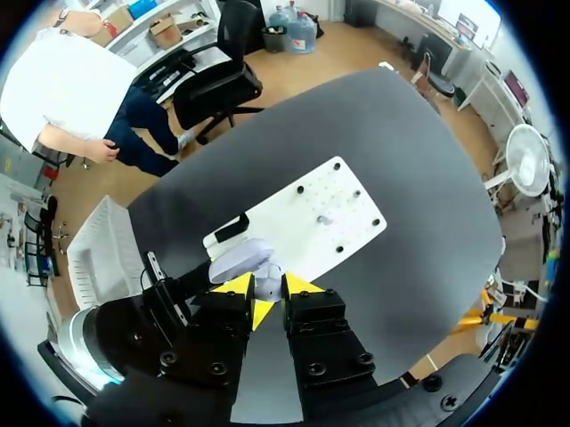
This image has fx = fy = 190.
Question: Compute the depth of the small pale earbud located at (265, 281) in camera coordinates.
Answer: 111 millimetres

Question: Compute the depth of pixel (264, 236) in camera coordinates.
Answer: 315 millimetres

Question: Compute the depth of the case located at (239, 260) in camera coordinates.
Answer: 113 millimetres

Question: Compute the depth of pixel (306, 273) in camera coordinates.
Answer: 292 millimetres

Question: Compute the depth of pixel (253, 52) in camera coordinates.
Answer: 1529 millimetres

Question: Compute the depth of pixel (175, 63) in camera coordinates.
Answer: 1214 millimetres

